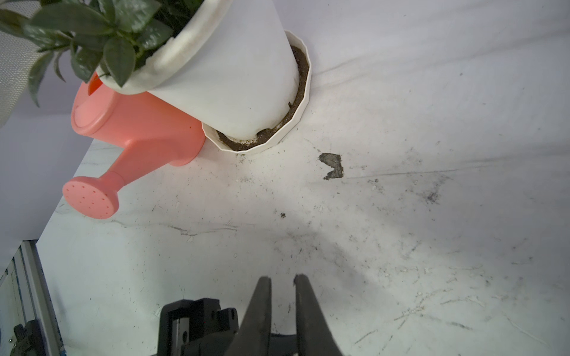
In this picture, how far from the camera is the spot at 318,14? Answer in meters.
0.265 meters.
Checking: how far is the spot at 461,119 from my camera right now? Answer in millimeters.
171 millimeters.
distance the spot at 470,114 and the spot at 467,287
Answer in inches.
5.1 inches.
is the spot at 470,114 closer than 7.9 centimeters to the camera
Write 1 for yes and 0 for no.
0
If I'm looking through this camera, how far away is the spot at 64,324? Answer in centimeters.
33.5 centimeters.
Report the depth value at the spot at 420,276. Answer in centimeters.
15.8 centimeters.
